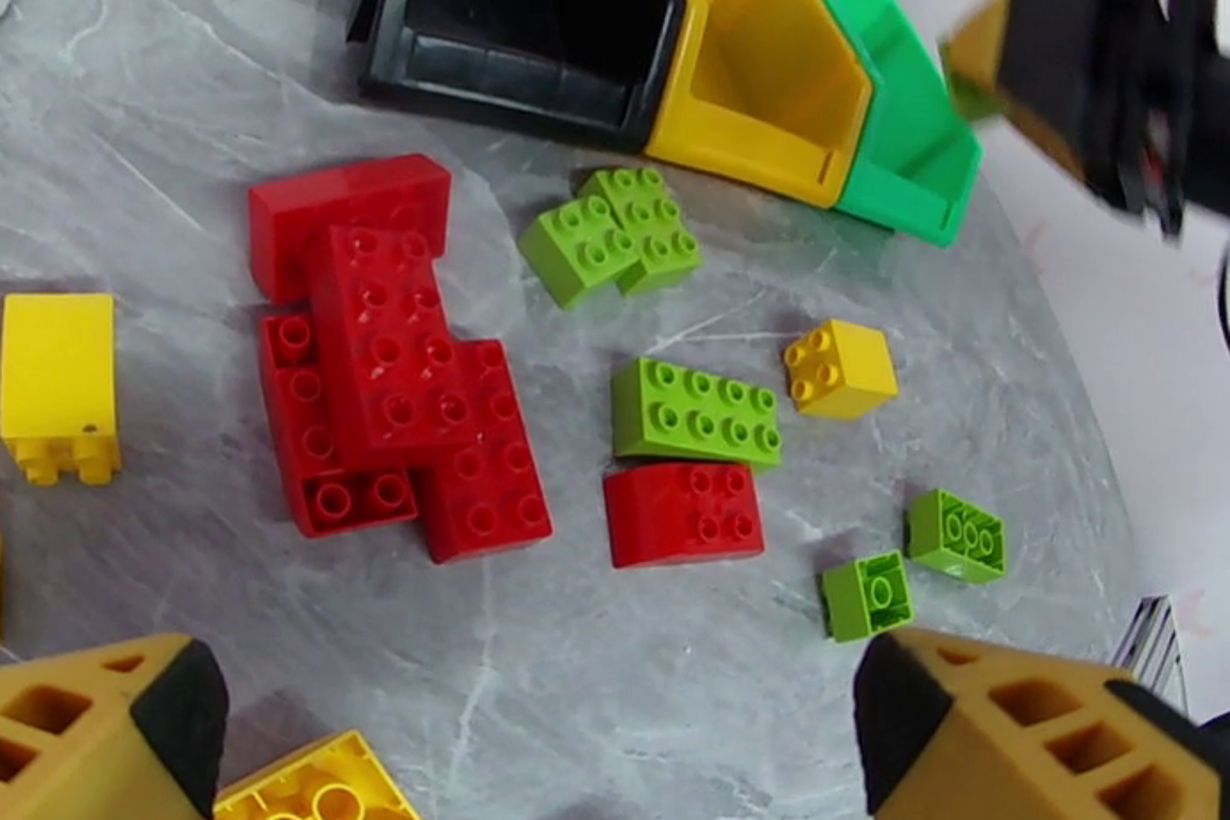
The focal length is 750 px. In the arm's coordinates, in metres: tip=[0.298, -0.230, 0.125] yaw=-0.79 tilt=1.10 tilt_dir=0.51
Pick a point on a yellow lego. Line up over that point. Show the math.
Yellow lego: pixel (315, 794)
Spot straight below the gripper: (352, 695)
Error right in the image: about -0.014 m
Error up in the image: about -0.028 m
Image right, in the arm's axes = (cos(yaw), sin(yaw)) = (cos(-0.79), sin(-0.79)) = (0.704, -0.710)
Image up, in the arm's axes = (-sin(yaw), cos(yaw)) = (0.710, 0.704)
Move = error right * image right + error up * image up = -0.014 * (0.704, -0.710) + (-0.028) * (0.710, 0.704) = (-0.030, -0.010) m
Goal = tip + move = (0.298, -0.230) + (-0.030, -0.010) = (0.268, -0.240) m
Distance to move = sqrt((-0.030)^2 + (-0.010)^2) = 0.032 m
Lined up to begin with (within 0.02 m)? 0.032 >= 0.02, so no
